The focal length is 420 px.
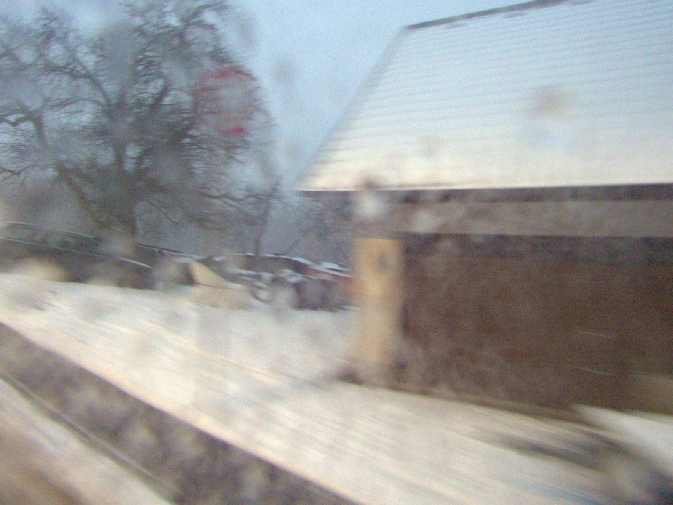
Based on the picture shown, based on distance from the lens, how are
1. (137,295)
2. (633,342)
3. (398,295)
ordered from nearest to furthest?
(633,342), (398,295), (137,295)

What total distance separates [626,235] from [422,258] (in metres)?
2.42

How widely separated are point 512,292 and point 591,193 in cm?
148

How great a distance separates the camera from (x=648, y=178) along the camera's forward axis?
4.18 meters

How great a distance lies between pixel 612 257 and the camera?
200 inches

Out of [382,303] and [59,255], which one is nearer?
[382,303]

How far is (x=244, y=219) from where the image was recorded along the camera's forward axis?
37.7 feet

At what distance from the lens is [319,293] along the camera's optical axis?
14186mm

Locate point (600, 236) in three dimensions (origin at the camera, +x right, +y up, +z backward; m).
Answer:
(3.21, 0.18, -5.13)

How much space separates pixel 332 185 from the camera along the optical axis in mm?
5686

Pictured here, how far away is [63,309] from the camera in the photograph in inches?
256

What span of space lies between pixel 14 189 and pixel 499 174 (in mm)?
17767

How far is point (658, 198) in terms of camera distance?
473cm

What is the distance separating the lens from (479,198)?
534cm

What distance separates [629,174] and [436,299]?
264 centimetres

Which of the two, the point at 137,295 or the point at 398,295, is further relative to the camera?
the point at 137,295

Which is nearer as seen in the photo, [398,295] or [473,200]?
[473,200]

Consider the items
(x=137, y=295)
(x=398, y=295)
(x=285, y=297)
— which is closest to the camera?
(x=398, y=295)

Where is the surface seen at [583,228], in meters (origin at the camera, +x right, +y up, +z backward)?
(2.95, 0.27, -5.04)

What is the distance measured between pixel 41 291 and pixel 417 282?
7.16 m

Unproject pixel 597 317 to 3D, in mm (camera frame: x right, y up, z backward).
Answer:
(3187, -769, -5110)

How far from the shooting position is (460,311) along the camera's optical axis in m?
5.80

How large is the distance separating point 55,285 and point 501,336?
10.2m
